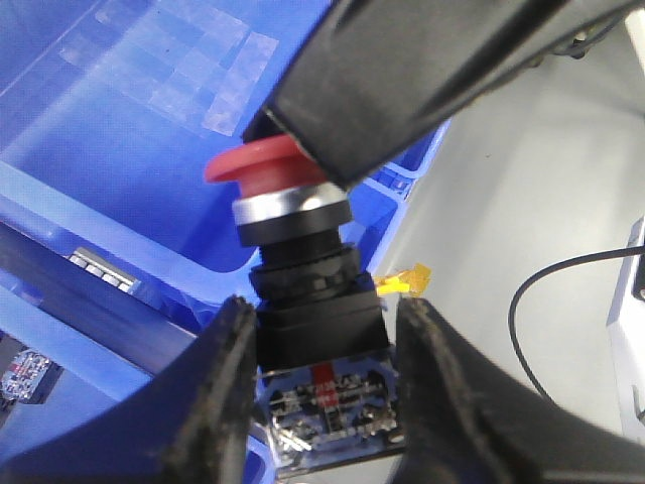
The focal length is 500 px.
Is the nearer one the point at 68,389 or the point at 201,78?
the point at 68,389

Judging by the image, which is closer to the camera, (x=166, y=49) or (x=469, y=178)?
(x=166, y=49)

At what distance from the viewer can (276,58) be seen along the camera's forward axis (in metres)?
0.53

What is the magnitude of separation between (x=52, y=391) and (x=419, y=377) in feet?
1.15

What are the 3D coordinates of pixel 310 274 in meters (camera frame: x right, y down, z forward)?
(-0.003, 0.012, 0.114)

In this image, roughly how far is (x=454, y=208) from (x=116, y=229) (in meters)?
1.26

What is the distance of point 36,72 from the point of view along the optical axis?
19.32 inches

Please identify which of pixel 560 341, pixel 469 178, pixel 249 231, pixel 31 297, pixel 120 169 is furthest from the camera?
pixel 469 178

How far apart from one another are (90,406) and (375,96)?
36.0 cm

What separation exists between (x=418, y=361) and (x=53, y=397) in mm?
351

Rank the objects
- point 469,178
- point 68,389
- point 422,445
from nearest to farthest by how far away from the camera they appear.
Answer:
point 422,445 < point 68,389 < point 469,178

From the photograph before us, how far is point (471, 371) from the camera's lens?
0.263ft

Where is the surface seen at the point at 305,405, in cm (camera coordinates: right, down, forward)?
(-0.4, 4.2, 11.3)

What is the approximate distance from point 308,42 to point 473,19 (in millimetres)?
27

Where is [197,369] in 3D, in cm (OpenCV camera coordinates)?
(-2.0, 2.4, 8.1)

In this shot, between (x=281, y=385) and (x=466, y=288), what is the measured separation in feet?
4.22

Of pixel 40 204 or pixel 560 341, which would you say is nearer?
pixel 40 204

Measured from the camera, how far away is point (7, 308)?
0.755 feet

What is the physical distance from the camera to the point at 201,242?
43.2 cm

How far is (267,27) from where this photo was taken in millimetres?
545

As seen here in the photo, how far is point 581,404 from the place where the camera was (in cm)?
122.8

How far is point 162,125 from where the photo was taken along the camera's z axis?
483 mm

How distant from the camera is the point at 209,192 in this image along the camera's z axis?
455 millimetres
